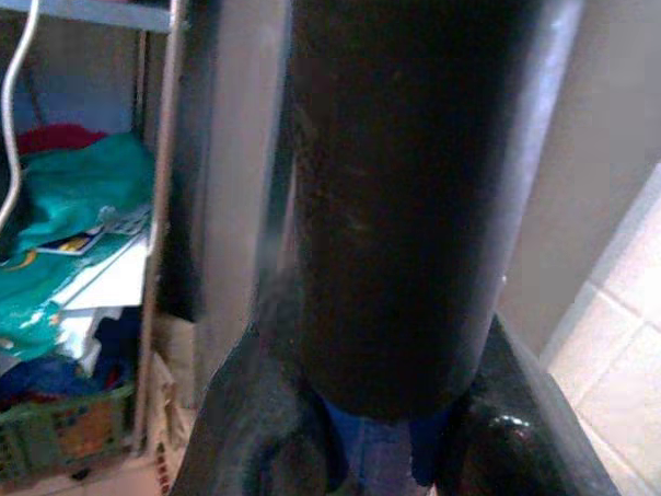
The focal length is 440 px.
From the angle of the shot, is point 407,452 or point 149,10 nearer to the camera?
point 407,452

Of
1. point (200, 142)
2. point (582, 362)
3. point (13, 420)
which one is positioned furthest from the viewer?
point (582, 362)

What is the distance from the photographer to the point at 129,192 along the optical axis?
0.670 m

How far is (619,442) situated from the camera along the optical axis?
81.0cm

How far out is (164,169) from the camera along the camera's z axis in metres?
0.561

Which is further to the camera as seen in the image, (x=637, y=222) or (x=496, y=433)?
(x=637, y=222)

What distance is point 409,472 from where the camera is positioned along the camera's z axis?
0.064 metres

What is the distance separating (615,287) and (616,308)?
0.038 metres

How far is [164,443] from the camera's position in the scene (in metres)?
0.848

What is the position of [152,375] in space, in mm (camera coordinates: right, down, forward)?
(-314, 224, 774)

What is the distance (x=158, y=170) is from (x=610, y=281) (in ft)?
2.621

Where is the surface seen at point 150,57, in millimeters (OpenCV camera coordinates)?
(-318, -337, 772)

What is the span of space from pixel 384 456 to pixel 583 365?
96.4 cm

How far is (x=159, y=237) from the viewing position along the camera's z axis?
2.006 feet

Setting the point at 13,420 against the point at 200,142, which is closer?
the point at 200,142

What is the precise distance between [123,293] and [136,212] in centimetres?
18.7

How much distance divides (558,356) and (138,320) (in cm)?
81.9

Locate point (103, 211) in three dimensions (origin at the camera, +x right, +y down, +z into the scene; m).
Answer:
(-0.329, -0.052, 0.633)

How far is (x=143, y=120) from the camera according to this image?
2.676ft

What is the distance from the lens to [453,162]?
48mm

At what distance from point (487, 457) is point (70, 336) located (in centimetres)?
58.2

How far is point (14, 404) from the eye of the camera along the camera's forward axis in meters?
0.673

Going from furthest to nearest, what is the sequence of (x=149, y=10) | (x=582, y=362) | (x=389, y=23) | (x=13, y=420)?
(x=582, y=362), (x=13, y=420), (x=149, y=10), (x=389, y=23)
